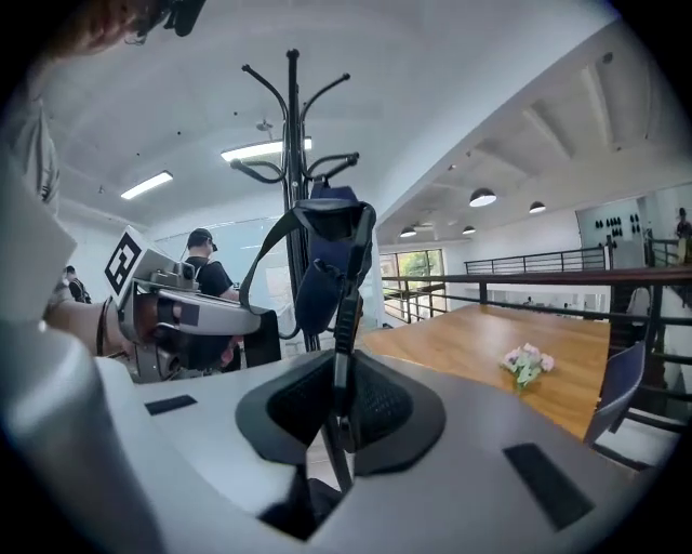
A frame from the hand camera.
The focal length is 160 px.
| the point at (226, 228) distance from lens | 261 centimeters |
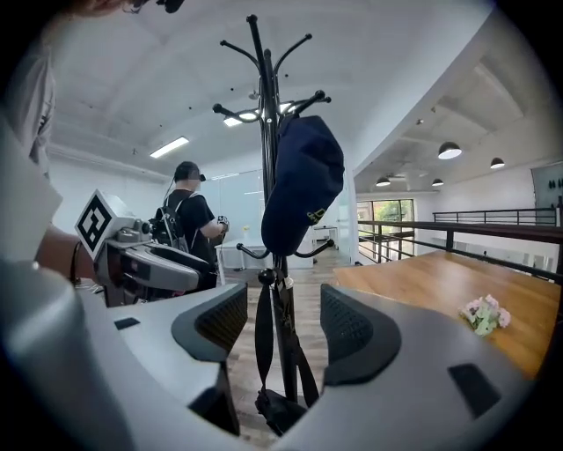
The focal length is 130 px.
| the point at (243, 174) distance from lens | 307 centimeters |
